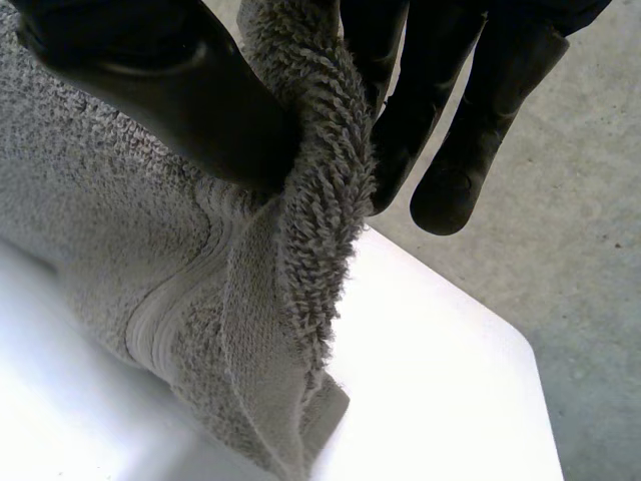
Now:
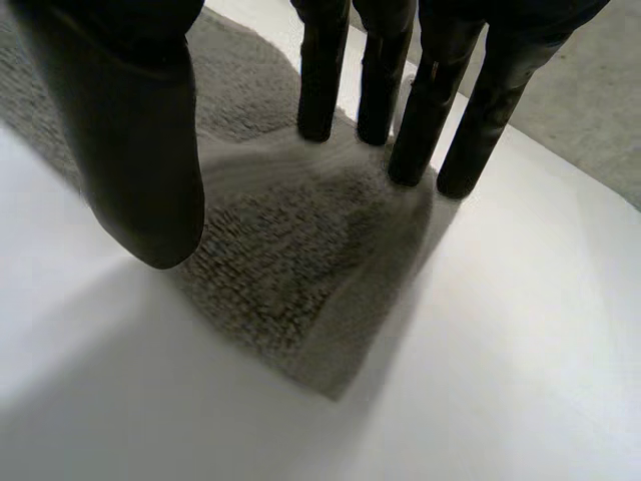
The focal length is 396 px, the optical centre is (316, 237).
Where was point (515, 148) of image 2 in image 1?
[427, 296]
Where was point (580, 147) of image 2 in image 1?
[483, 288]
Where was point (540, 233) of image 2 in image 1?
[433, 396]
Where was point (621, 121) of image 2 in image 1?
[512, 271]
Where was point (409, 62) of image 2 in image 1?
hidden
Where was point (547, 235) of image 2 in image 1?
[439, 396]
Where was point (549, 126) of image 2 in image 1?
[458, 270]
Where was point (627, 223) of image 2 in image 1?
[516, 365]
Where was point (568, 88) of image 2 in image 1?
[470, 242]
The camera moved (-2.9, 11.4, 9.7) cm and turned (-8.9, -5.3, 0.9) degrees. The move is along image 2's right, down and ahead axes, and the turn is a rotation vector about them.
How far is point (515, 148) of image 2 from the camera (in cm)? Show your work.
Same point in image 1: (427, 296)
Lens distortion: small
With the camera's turn undone = (427, 296) rotated by (8.9, 5.3, -0.9) degrees = (467, 233)
Parallax in y = 233 - 148 = 85 px
Pixels from centre = 233 - 237 = -4 px
Depth = (focal length × move down - pixels from centre × move ahead) / parallax = (396 × 11.4 - (-4) × 9.7) / 85 = (4514.4 - (-38.8)) / 85 = 4553.2 / 85 = 53.6 cm
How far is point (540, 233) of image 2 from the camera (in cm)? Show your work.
Same point in image 1: (433, 396)
Lens distortion: small
With the camera's turn undone = (433, 396) rotated by (8.9, 5.3, -0.9) degrees = (469, 330)
Parallax in y = 330 - 233 = 97 px
Pixels from centre = 330 - 237 = 93 px
Depth = (focal length × move down - pixels from centre × move ahead) / parallax = (396 × 11.4 - 93 × 9.7) / 97 = (4514.4 - 902.1) / 97 = 3612.3 / 97 = 37.2 cm
